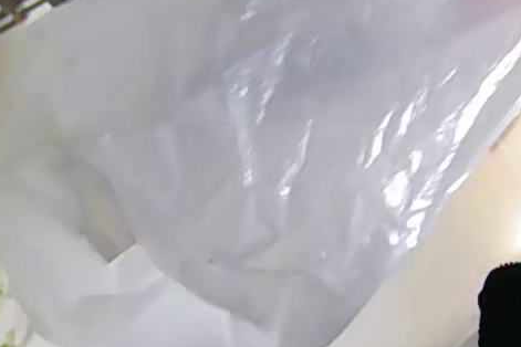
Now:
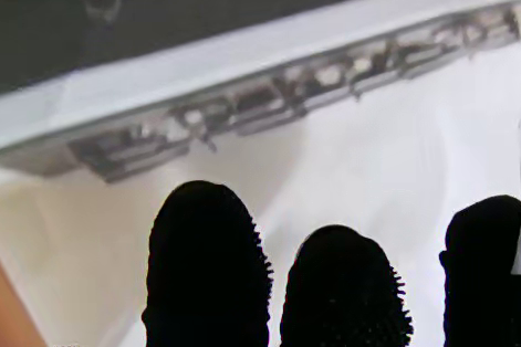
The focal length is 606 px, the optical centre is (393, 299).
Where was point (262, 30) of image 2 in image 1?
out of view
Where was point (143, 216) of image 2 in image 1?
out of view
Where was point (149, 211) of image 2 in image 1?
out of view
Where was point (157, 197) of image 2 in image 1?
out of view
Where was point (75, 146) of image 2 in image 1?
out of view
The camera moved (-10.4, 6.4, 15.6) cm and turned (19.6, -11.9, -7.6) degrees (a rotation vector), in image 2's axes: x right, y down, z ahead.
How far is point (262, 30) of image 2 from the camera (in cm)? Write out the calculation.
Match in image 1: out of view, so can't triangulate
Depth ≈ 45.4 cm
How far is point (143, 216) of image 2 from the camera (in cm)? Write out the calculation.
Match in image 1: out of view, so can't triangulate
Depth ≈ 38.5 cm
